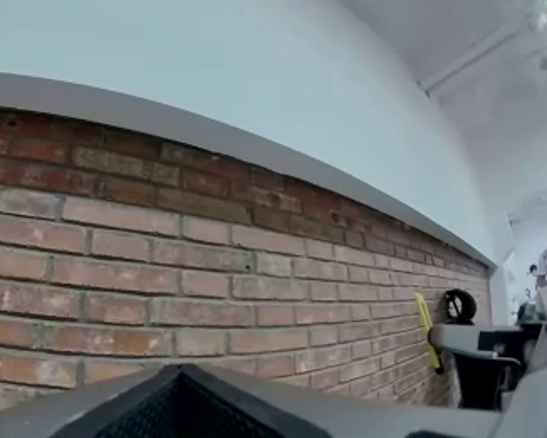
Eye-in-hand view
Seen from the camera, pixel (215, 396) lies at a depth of 7.6 cm.
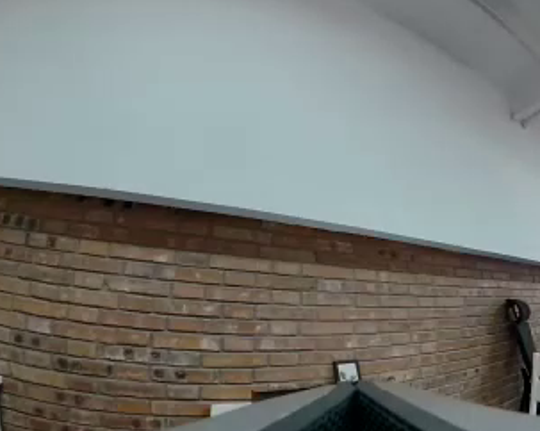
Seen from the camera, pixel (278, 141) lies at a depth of 107.6 cm.
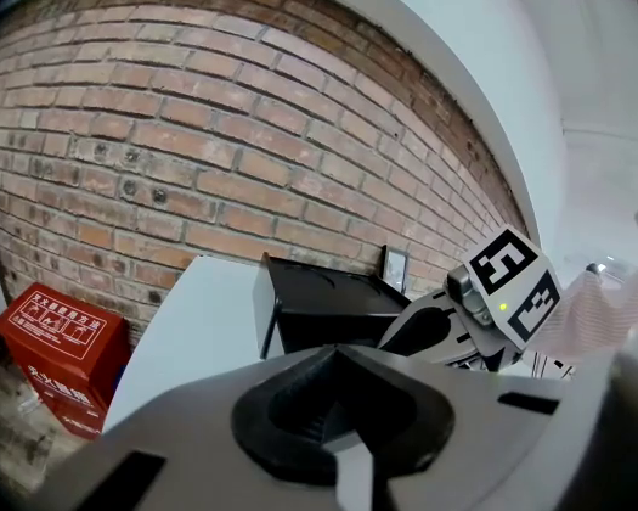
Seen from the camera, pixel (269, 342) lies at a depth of 18.4 cm.
